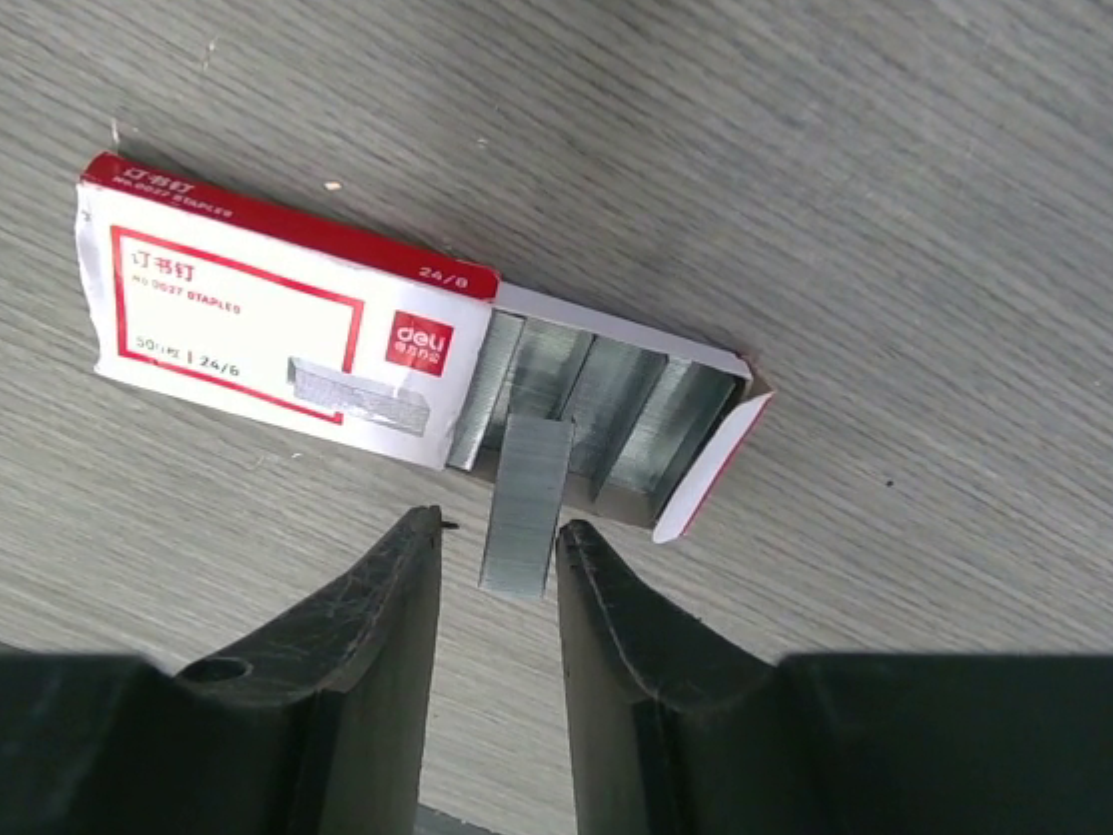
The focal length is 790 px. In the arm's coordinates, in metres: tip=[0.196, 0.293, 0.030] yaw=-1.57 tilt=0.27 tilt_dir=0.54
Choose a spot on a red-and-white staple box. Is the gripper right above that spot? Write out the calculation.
Red-and-white staple box: pixel (278, 330)
Going straight down, the gripper lands at: (495, 531)
Gap right in the picture ≈ -0.038 m
Gap up in the picture ≈ 0.038 m
Picture right, in the arm's axes = (cos(yaw), sin(yaw)) = (cos(-1.57), sin(-1.57)) = (0.001, -1.000)
Picture up, in the arm's axes = (-sin(yaw), cos(yaw)) = (1.000, 0.001)
Move = gap right × picture right + gap up × picture up = -0.038 × (0.001, -1.000) + 0.038 × (1.000, 0.001) = (0.038, 0.038) m
New position = tip + move = (0.196, 0.293) + (0.038, 0.038) = (0.234, 0.331) m
Length of the move = √(0.038² + 0.038²) = 0.054 m
Lined up (within 0.02 m)? 0.054 ≥ 0.02, so no
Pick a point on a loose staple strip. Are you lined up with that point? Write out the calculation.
Loose staple strip: pixel (526, 498)
Going straight down, the gripper lands at: (495, 531)
Gap right in the picture ≈ 0.006 m
Gap up in the picture ≈ 0.009 m
Picture right, in the arm's axes = (cos(yaw), sin(yaw)) = (cos(-1.57), sin(-1.57)) = (0.001, -1.000)
Picture up, in the arm's axes = (-sin(yaw), cos(yaw)) = (1.000, 0.001)
Move = gap right × picture right + gap up × picture up = 0.006 × (0.001, -1.000) + 0.009 × (1.000, 0.001) = (0.009, -0.006) m
New position = tip + move = (0.196, 0.293) + (0.009, -0.006) = (0.205, 0.287) m
Length of the move = √(0.009² + (-0.006)²) = 0.011 m
Lined up (within 0.02 m)? 0.011 < 0.02, so yes
